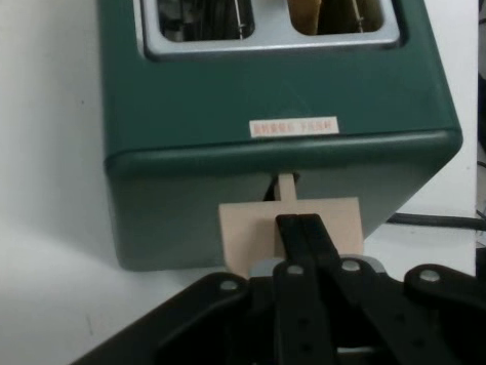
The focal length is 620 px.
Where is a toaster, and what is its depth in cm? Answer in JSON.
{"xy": [225, 99], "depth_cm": 21.1}
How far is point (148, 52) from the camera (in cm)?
21.6
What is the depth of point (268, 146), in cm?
20.6
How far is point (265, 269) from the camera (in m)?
0.167
